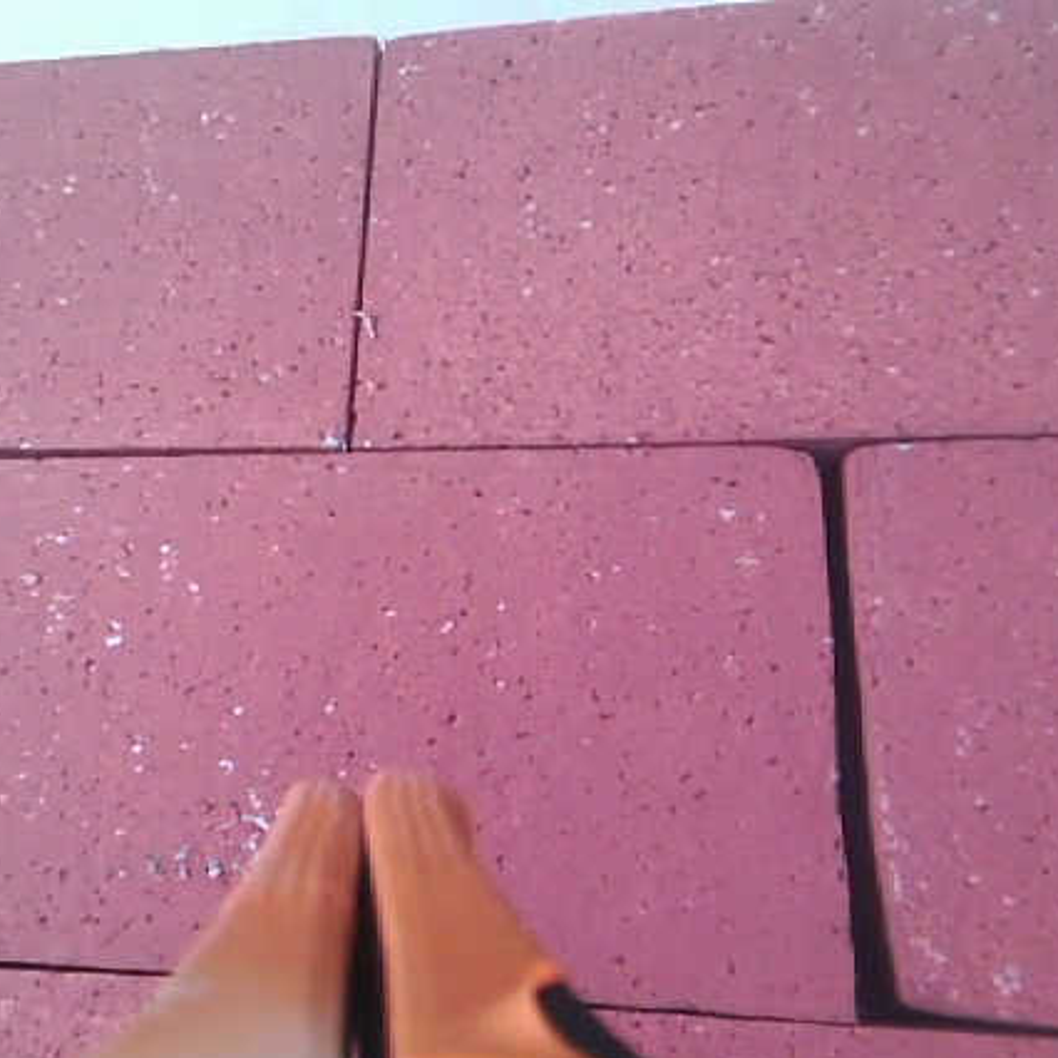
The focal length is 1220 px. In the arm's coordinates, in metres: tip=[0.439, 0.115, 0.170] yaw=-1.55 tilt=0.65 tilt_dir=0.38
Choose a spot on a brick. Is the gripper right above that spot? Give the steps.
Brick: pixel (1009, 560)
Going straight down, the gripper lands at: (528, 864)
Gap right in the image: about 0.098 m
Gap up in the image: about 0.063 m
Image right, in the arm's axes = (cos(yaw), sin(yaw)) = (cos(-1.55), sin(-1.55)) = (0.021, -1.000)
Image up, in the arm's axes = (-sin(yaw), cos(yaw)) = (1.000, 0.021)
Move = gap right * image right + gap up * image up = 0.098 * (0.021, -1.000) + 0.063 * (1.000, 0.021) = (0.065, -0.097) m
New position = tip + move = (0.439, 0.115) + (0.065, -0.097) = (0.504, 0.018) m
Length of the move = sqrt(0.065^2 + (-0.097)^2) = 0.117 m
Lined up (within 0.02 m)? 0.117 >= 0.02, so no
